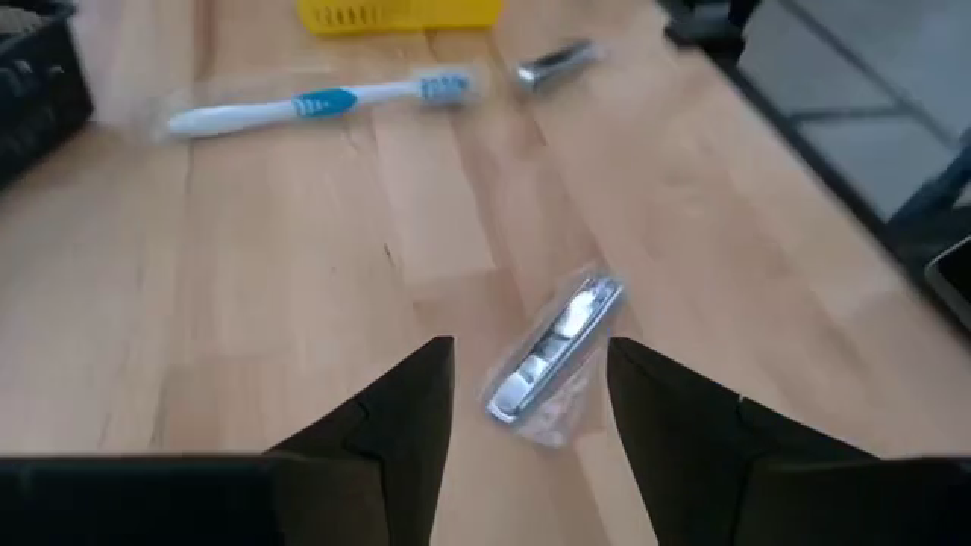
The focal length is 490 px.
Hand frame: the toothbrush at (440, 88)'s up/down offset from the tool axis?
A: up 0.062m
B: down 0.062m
A

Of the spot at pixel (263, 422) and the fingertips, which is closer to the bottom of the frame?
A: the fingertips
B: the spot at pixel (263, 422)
B

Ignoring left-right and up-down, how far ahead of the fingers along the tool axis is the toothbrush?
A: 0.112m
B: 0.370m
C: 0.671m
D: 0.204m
D

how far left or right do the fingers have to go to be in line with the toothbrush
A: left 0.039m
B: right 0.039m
A

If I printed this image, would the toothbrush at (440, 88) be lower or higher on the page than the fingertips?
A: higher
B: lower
A

